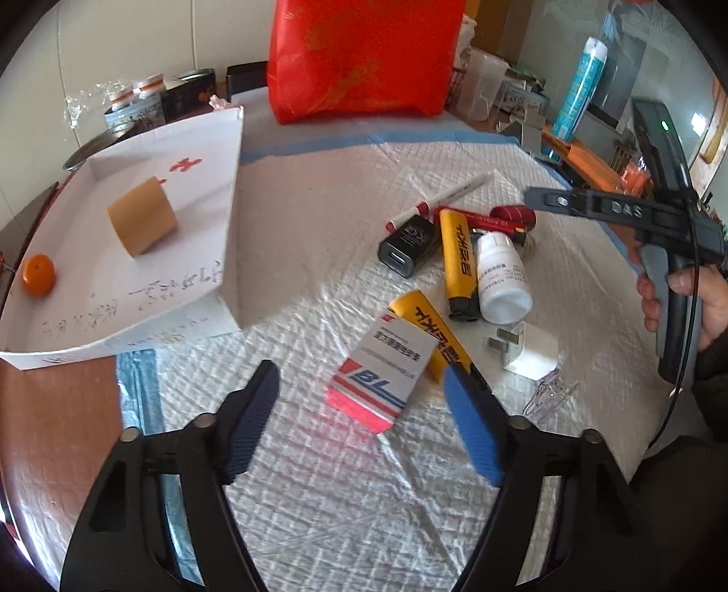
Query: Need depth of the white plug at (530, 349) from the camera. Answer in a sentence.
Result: The photo places the white plug at (530, 349) at a depth of 13.8 cm.
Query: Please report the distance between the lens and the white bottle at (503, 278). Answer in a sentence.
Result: The white bottle at (503, 278) appears at a camera distance of 15.4 cm.
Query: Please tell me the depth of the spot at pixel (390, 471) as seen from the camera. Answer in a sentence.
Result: The camera is separated from the spot at pixel (390, 471) by 12.0 cm.
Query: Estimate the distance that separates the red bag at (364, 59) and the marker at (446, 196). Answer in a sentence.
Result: The marker at (446, 196) lies at a distance from the red bag at (364, 59) of about 22.4 cm.
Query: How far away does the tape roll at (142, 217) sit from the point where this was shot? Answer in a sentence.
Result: The camera sees the tape roll at (142, 217) at a depth of 15.1 cm.
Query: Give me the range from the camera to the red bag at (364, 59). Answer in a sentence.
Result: The red bag at (364, 59) lies at roughly 26.2 cm from the camera.
